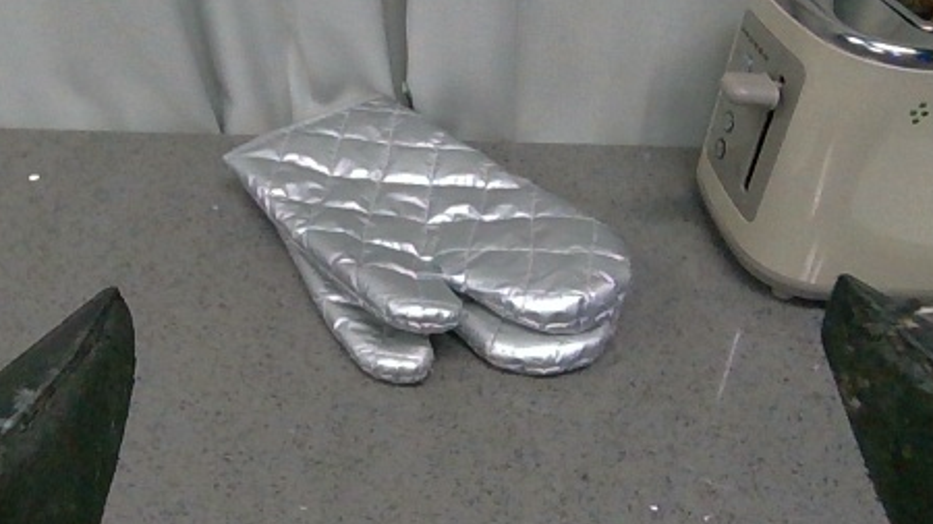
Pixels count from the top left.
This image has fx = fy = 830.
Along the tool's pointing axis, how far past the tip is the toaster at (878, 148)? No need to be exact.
12 in
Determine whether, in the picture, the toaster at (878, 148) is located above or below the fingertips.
Above
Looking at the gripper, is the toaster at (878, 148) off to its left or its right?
Right
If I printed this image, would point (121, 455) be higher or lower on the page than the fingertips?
Lower
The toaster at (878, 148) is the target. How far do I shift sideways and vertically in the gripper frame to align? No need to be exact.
Right: 10 in and down: 6 in
